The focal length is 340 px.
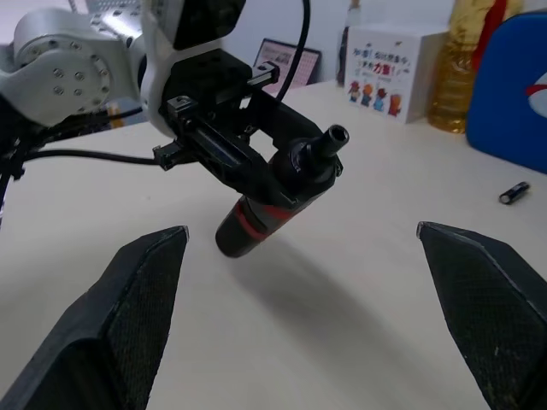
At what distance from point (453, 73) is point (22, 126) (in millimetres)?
605

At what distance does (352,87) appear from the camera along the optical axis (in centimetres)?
71.7

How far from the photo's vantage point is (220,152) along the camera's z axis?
18.0 centimetres

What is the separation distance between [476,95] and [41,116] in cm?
55.6

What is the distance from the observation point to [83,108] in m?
0.240

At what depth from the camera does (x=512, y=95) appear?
46.9 centimetres

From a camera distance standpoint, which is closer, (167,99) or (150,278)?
(150,278)

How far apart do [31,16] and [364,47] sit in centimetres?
59.4

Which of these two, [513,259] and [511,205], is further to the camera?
[511,205]

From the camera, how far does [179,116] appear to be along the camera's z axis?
191 mm

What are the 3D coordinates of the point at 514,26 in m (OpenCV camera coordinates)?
(0.324, -0.237, 0.448)

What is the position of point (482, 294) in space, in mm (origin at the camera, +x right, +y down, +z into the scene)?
(45, 19, 72)

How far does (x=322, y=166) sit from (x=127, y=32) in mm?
171

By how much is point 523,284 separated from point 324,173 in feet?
0.366

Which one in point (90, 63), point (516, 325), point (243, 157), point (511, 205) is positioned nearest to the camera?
point (516, 325)

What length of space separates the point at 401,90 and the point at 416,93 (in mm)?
27

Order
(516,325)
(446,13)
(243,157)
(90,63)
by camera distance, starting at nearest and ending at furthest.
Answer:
(516,325), (243,157), (90,63), (446,13)

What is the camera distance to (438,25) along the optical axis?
25.48 inches

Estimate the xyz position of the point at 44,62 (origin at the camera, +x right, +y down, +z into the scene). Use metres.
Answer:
(-0.145, -0.090, 0.212)

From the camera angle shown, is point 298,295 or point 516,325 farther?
point 298,295

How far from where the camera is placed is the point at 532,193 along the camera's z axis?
17.12 inches

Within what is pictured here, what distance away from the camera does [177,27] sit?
0.181m

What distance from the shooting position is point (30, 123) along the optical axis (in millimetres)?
230
